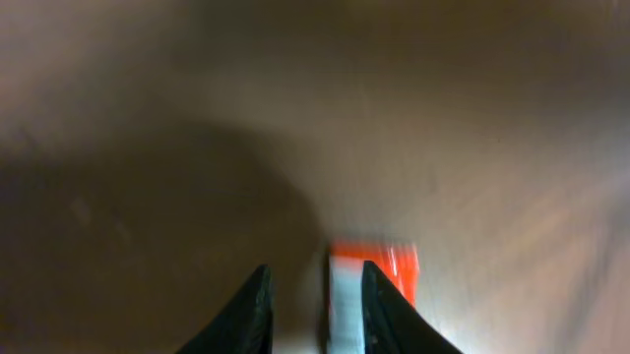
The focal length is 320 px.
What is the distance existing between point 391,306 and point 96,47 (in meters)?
0.15

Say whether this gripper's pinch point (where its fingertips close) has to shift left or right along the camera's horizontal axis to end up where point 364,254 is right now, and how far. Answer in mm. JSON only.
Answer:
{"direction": "right", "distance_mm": 21}

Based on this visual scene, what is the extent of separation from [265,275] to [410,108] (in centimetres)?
9.3

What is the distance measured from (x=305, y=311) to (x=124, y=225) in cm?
7.7

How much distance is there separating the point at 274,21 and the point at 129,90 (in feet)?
0.22

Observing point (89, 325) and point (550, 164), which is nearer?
point (89, 325)

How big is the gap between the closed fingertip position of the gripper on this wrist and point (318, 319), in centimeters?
3.3

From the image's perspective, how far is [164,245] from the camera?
12.2 cm

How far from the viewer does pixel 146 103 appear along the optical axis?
12.9 cm

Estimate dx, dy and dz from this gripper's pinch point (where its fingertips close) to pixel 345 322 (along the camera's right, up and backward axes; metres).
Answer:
(0.013, -0.021, -0.027)

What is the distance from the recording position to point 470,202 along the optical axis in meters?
0.13

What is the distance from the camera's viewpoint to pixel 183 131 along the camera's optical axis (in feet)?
0.42

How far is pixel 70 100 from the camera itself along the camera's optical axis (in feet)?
0.42

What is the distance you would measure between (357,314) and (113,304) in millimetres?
91

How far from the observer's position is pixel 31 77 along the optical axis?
127 mm

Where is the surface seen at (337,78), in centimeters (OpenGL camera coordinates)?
(1.1, 4.2, -13.6)

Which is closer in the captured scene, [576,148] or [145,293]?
[145,293]

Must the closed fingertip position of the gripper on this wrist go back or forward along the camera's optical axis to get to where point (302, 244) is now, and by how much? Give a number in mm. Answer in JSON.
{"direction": "forward", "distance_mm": 30}

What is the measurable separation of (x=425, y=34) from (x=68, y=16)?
6.00 inches

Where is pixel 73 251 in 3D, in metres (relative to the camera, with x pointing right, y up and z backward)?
(-0.090, -0.028, -0.119)

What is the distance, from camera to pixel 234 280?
121 mm

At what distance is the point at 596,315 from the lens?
12.9 centimetres

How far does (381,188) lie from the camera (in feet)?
0.43

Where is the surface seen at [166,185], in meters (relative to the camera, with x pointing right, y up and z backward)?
(-0.057, -0.004, -0.125)

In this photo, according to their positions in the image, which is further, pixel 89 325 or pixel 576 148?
pixel 576 148
